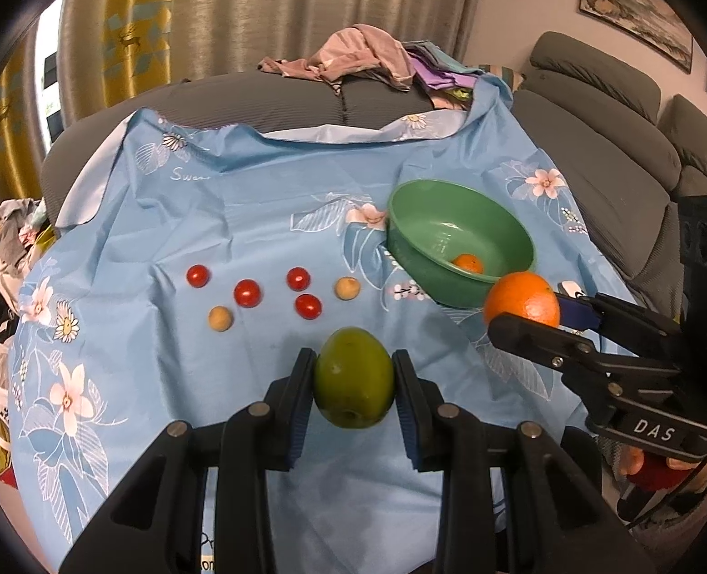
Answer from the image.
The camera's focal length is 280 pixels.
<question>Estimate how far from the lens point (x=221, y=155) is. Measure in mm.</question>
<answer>463</answer>
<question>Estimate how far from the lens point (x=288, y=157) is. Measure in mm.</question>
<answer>561</answer>
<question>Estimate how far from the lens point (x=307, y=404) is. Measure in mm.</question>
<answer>91</answer>
